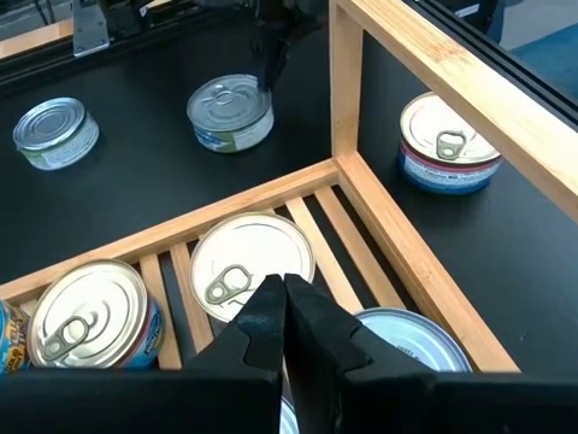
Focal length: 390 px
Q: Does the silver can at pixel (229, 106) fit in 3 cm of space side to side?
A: Nope
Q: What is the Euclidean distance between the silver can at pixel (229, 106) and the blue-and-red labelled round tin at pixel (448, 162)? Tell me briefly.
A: roughly 20.6 cm
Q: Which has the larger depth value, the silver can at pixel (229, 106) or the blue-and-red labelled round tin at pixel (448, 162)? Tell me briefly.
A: The silver can, I'd say.
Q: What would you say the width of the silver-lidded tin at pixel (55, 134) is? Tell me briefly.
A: I'd say 8.0 cm.
